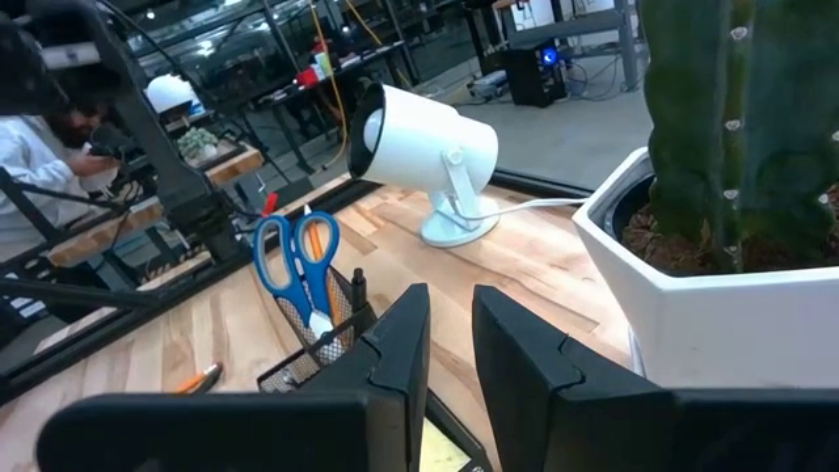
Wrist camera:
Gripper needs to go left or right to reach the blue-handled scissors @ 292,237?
Left
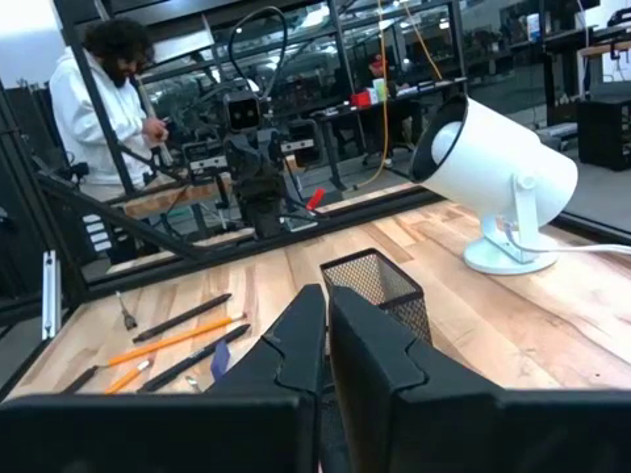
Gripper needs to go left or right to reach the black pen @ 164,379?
Left
